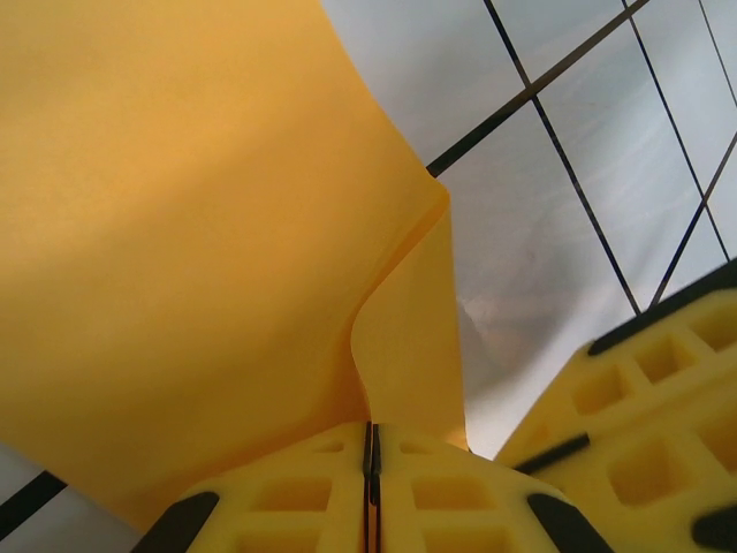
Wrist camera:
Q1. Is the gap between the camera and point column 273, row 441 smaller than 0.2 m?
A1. yes

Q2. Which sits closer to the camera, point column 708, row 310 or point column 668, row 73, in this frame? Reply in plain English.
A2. Point column 708, row 310 and point column 668, row 73 differ in depth, and the closer of them is point column 708, row 310.

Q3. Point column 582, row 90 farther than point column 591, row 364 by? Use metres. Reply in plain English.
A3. The depth gap between point column 591, row 364 and the farther point column 582, row 90 is 0.081 m.

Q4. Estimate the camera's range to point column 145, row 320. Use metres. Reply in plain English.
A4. The distance from the camera to point column 145, row 320 comes out to 0.077 m.

